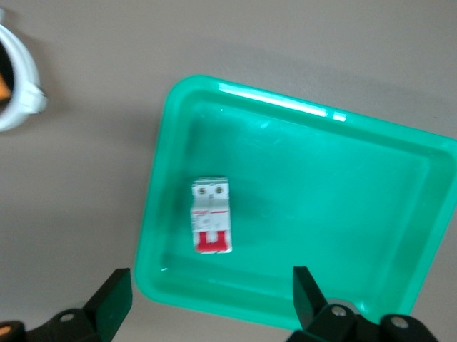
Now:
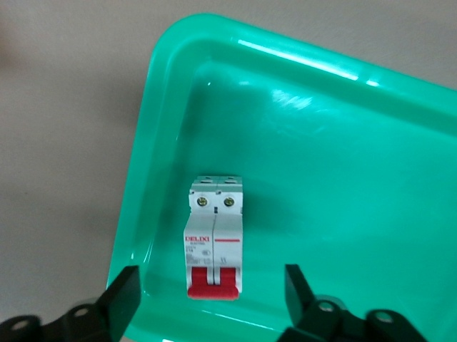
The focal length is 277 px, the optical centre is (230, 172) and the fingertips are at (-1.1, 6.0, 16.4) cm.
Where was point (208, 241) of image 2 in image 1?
[207, 213]
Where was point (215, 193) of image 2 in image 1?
[209, 185]
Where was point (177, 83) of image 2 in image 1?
[182, 117]
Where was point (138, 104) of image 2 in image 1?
[156, 132]
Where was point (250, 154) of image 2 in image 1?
[232, 160]
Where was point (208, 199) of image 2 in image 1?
[205, 189]
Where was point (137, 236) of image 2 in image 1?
[158, 221]
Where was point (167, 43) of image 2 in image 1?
[175, 92]
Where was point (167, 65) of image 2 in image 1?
[175, 106]
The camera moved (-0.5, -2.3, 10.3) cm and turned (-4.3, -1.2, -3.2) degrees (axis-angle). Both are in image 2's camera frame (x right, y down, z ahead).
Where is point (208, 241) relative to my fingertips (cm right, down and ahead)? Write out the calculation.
In image 1: (207, 213)
Lens distortion: small
Without the rotation = (207, 213) rotated by (4.3, 1.2, 3.2) degrees = (211, 191)
Parallax in y = 191 − 241 = -50 px
Pixels from centre = 191 − 172 = 19 px
Depth = (focal length × move down − pixels from centre × move ahead) ÷ parallax = (277 × (-2.3) − 19 × 10.3) ÷ (-50) = (-637.1 − 195.7) ÷ (-50) = -832.8 ÷ (-50) = 16.7 cm
Right of the camera = (x − centre x) × depth ÷ focal length = (208 − 230) × 16.7 ÷ 277 = -1.3 cm
Down from the camera = (y − centre y) × depth ÷ focal length = (241 − 172) × 16.7 ÷ 277 = 4.2 cm
From the fingertips = (right, down, depth) − fingertips = (-1.3, 4.2, 16.7) − (-1.1, 6.0, 16.4) = (-0.2, -1.8, 0.3) cm
Between the fingers? maybe
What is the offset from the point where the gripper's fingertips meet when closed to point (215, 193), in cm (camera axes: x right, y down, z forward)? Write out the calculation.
In image 1: (209, 185)
Lens distortion: small
Without the rotation = (209, 185) rotated by (4.3, 1.2, 3.2) degrees = (215, 163)
Parallax in y = 163 − 193 = -30 px
Pixels from centre = 163 − 172 = -9 px
Depth = (focal length × move down − pixels from centre × move ahead) ÷ parallax = (277 × (-2.3) − (-9) × 10.3) ÷ (-30) = (-637.1 − (-92.7)) ÷ (-30) = -544.4 ÷ (-30) = 18.1 cm
Right of the camera = (x − centre x) × depth ÷ focal length = (215 − 230) × 18.1 ÷ 277 = -1.0 cm
Down from the camera = (y − centre y) × depth ÷ focal length = (193 − 172) × 18.1 ÷ 277 = 1.4 cm
From the fingertips = (right, down, depth) − fingertips = (-1.0, 1.4, 18.1) − (-1.1, 6.0, 16.4) = (0.1, -4.6, 1.7) cm
Between the fingers? no
